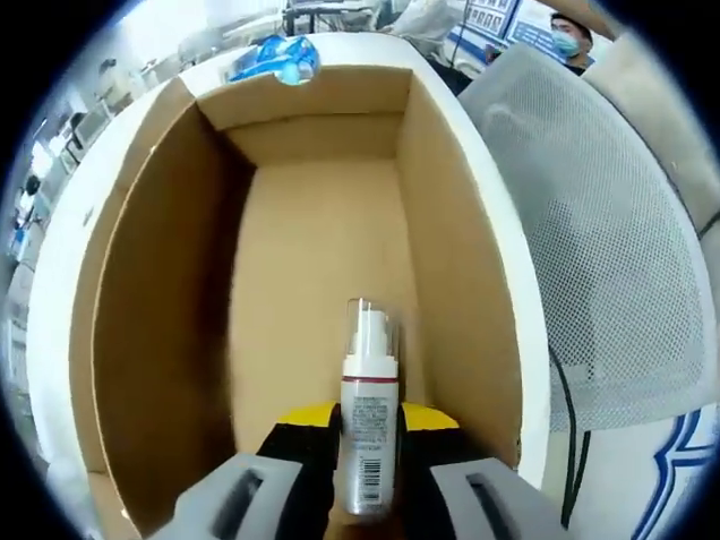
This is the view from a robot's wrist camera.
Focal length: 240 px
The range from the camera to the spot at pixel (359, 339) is 11 cm.
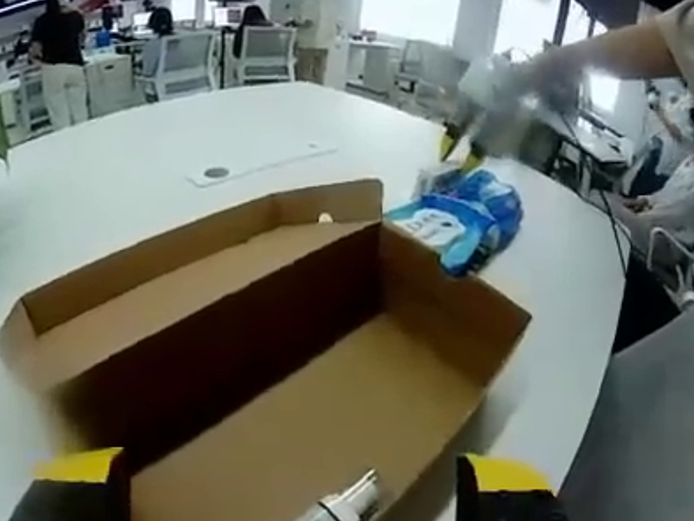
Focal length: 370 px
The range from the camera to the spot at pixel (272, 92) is 106 cm.
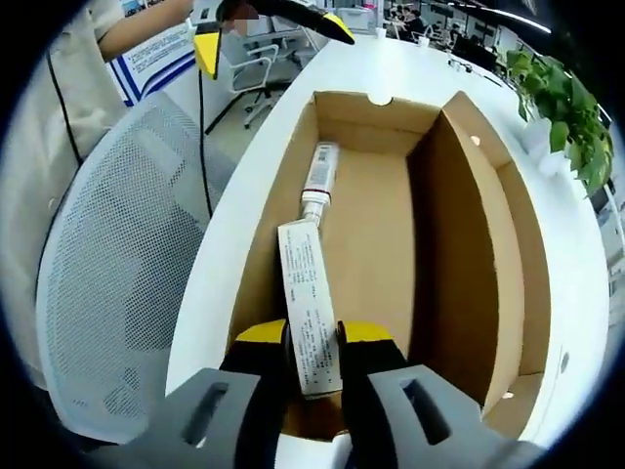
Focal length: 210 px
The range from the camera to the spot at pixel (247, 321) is 11 cm.
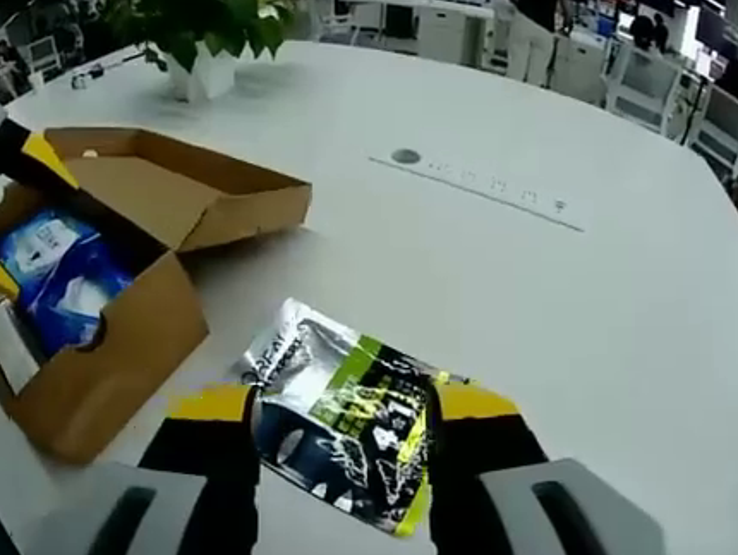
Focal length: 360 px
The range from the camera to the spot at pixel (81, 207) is 26 cm.
